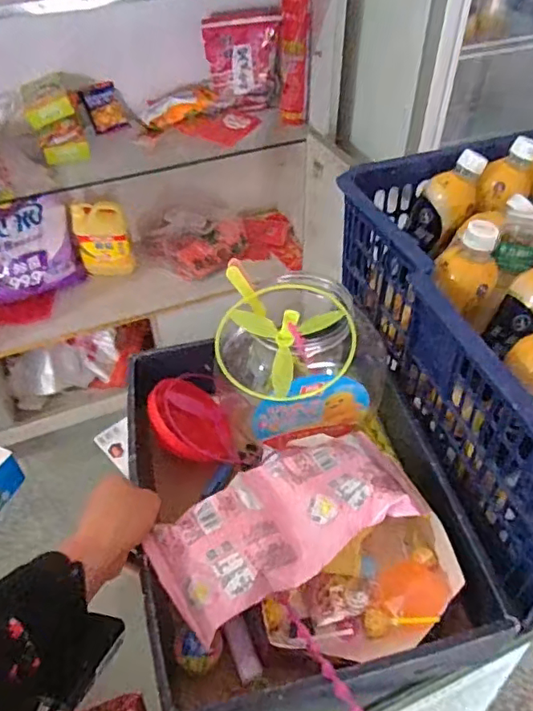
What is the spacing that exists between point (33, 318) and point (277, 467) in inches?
46.20

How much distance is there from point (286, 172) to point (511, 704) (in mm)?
1413

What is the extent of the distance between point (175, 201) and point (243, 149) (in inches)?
9.62

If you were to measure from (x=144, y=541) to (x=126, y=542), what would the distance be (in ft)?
0.094

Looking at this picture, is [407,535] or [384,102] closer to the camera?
[407,535]

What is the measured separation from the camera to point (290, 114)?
4.387ft

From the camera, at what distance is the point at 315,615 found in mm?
523

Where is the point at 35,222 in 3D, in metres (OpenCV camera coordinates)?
(-0.578, -0.333, 1.413)

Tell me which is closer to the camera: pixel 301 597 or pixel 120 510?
pixel 120 510

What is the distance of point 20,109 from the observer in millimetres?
1292

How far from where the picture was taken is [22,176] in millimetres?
1188

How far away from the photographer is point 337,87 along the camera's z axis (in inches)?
48.34

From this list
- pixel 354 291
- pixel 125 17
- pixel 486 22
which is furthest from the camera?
pixel 125 17

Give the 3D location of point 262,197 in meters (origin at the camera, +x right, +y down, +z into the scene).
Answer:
(-0.011, -0.464, 1.649)

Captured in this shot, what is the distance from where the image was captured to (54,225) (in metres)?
1.442

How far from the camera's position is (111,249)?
1.499 meters

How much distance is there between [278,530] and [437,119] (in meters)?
0.891

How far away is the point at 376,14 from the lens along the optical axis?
3.771ft

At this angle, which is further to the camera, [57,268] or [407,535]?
[57,268]

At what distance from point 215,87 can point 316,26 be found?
28.8cm

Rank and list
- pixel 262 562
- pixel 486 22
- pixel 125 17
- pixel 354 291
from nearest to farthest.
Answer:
pixel 262 562 → pixel 354 291 → pixel 486 22 → pixel 125 17

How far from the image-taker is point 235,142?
1403 mm

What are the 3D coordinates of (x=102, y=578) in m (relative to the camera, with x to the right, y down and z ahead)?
(-0.129, 0.175, 0.442)
